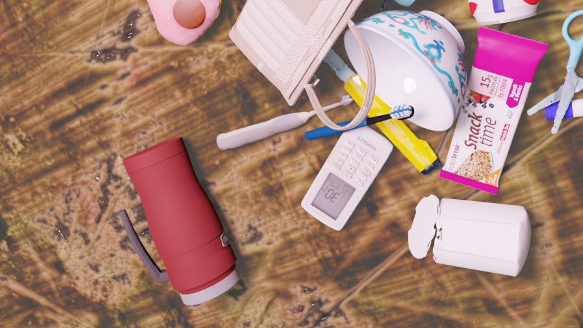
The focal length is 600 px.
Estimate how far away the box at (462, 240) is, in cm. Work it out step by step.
Edges: (411, 223), (530, 243)
Real size across the view ≈ 13.4 cm
Size in the image = sqrt((530 - 411)^2 + (243 - 223)^2) = 121 px
Depth = focal length * real size / size in the image = 600 * 13.4 / 121 = 66.4 cm
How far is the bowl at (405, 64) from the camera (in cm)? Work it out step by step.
Edges: (344, 48), (463, 48)
Real size across the view ≈ 12.4 cm
Size in the image = 463 - 344 = 119 px
Depth = focal length * real size / size in the image = 600 * 12.4 / 119 = 62.5 cm
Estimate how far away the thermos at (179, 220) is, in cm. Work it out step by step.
Edges: (139, 151), (209, 300)
Real size across the view ≈ 20.8 cm
Size in the image = sqrt((209 - 139)^2 + (300 - 151)^2) = 165 px
Depth = focal length * real size / size in the image = 600 * 20.8 / 165 = 75.6 cm
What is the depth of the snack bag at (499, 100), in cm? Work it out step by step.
Edges: (514, 35), (467, 186)
Real size across the view ≈ 17.0 cm
Size in the image = sqrt((514 - 467)^2 + (186 - 35)^2) = 158 px
Depth = focal length * real size / size in the image = 600 * 17.0 / 158 = 64.6 cm
